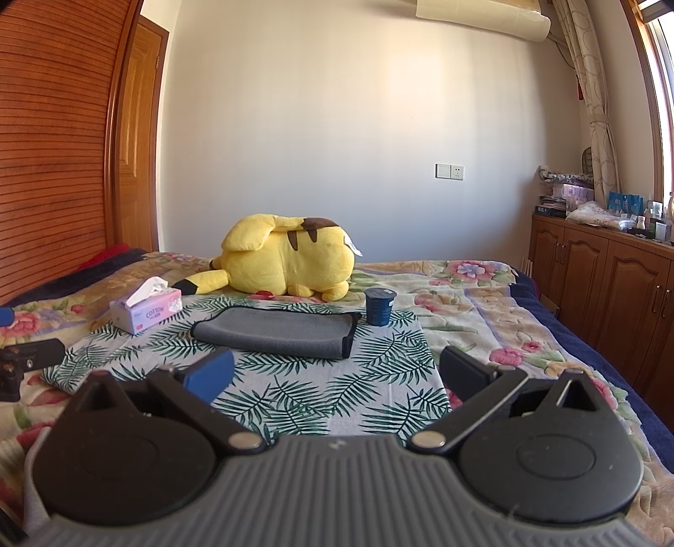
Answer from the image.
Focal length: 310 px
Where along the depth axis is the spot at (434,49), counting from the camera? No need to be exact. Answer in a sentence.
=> Relative to the camera, the spot at (434,49) sits at a depth of 1.4 m.
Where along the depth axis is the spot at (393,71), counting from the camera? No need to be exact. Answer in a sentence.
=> Relative to the camera, the spot at (393,71) sits at a depth of 1.5 m.
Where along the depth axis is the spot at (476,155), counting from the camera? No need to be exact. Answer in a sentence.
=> Relative to the camera, the spot at (476,155) sits at a depth of 1.6 m.
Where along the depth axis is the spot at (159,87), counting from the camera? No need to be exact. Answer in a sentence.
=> Relative to the camera, the spot at (159,87) sits at a depth of 1.6 m.
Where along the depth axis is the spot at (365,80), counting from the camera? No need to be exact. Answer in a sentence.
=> Relative to the camera, the spot at (365,80) sits at a depth of 1.5 m.
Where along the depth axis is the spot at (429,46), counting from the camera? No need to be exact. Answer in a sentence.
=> Relative to the camera, the spot at (429,46) sits at a depth of 1.4 m.
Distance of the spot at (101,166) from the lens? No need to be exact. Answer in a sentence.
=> The z-distance from the camera to the spot at (101,166) is 0.8 m.
